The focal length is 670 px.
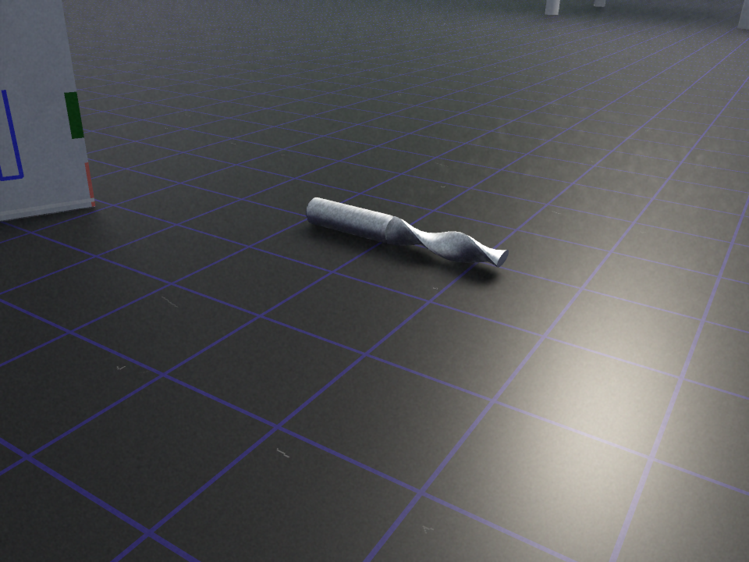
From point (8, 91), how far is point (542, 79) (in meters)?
0.53

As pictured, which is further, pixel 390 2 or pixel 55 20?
pixel 390 2

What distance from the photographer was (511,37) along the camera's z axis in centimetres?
101.9

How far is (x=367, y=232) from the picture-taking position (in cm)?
28.0

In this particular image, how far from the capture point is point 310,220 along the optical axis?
0.967 ft

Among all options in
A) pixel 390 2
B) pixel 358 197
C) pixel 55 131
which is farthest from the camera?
pixel 390 2

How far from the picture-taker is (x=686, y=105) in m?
0.57

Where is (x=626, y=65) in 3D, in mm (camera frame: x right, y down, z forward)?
(294, -252, 782)

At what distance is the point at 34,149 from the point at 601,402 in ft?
0.82

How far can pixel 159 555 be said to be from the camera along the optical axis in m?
0.14

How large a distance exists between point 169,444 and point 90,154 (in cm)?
27.6

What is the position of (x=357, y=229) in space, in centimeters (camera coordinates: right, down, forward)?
(-0.7, -2.2, 28.2)

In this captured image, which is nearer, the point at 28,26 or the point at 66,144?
the point at 28,26

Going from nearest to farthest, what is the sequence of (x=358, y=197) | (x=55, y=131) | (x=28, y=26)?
1. (x=28, y=26)
2. (x=55, y=131)
3. (x=358, y=197)

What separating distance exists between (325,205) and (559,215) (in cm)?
11.3

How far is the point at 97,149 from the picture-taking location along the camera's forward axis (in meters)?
0.40

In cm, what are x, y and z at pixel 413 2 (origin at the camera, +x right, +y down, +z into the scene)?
(9.6, -69.1, 166.3)

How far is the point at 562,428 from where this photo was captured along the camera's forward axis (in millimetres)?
175

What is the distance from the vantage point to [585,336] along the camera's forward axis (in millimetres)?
218

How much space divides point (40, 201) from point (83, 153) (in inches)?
1.13

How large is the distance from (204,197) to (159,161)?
0.07 m

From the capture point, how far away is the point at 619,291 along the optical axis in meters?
0.25
